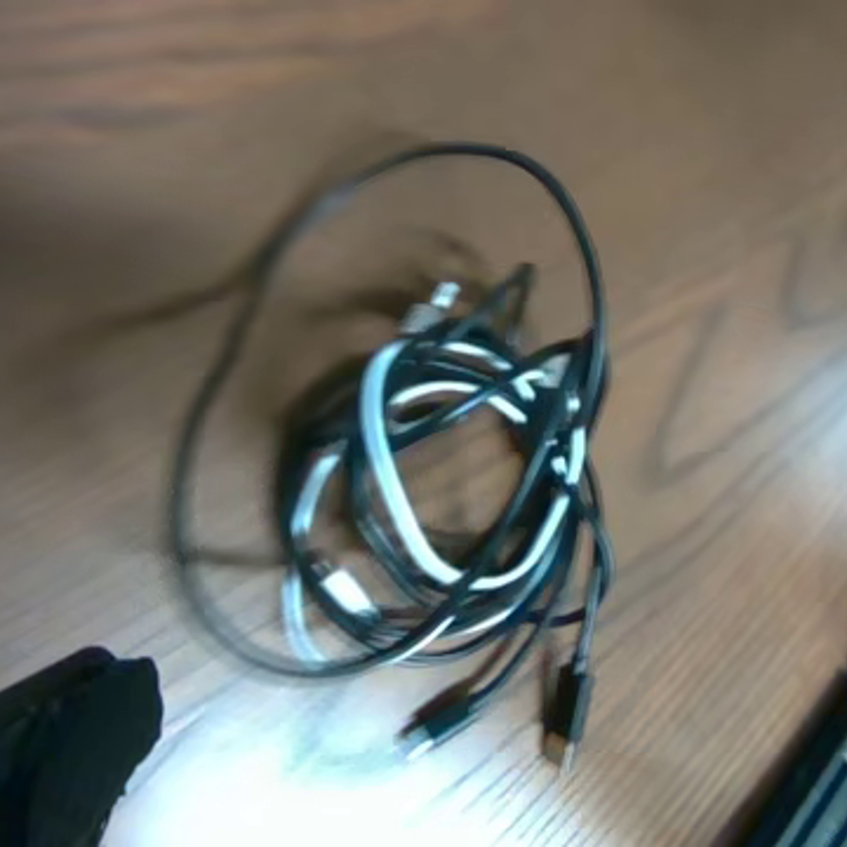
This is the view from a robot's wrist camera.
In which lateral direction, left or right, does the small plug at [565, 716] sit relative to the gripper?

I'd say right.

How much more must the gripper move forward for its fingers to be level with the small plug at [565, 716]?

Approximately 15.1 centimeters.

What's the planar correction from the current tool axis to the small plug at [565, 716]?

Go 2.2 centimeters to the right and 16.6 centimeters down.

